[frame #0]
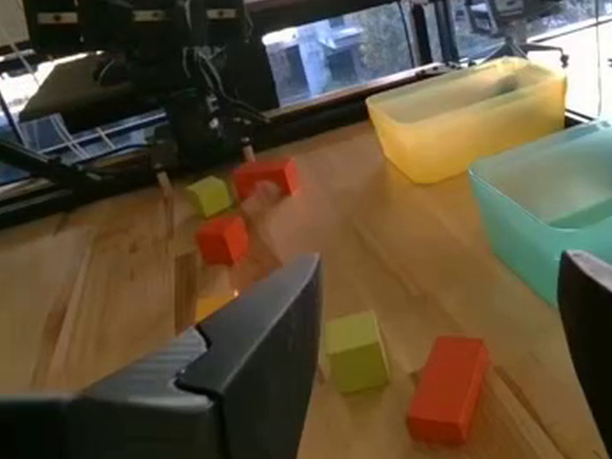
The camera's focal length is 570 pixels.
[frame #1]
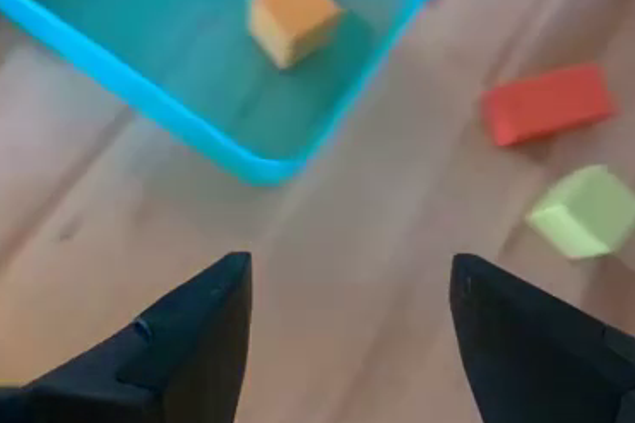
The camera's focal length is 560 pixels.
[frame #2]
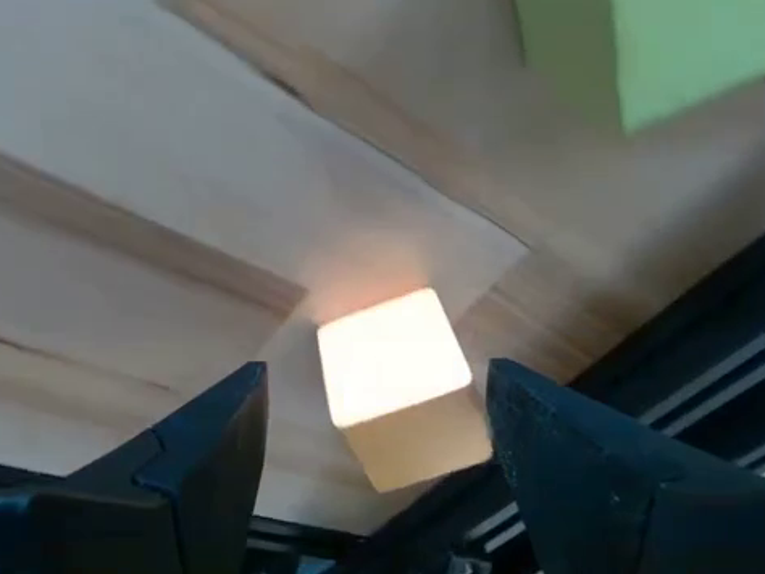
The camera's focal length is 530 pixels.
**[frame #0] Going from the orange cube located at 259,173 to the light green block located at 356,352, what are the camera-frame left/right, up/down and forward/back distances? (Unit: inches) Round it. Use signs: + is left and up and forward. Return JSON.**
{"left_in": -5, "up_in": -4, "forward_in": -11}

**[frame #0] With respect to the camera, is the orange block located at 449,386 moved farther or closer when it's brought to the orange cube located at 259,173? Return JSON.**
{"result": "farther"}

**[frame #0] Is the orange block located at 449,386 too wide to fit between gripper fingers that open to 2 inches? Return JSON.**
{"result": false}

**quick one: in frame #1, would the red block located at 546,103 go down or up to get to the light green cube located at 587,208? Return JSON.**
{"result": "down"}

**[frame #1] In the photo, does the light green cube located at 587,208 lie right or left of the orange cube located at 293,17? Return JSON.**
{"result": "right"}

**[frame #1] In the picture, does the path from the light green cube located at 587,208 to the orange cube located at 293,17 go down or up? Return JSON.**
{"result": "up"}

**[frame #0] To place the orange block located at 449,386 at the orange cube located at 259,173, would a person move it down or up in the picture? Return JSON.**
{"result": "up"}

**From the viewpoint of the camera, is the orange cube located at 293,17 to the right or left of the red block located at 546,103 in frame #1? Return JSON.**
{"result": "left"}

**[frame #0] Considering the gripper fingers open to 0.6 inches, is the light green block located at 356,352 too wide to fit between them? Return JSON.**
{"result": true}

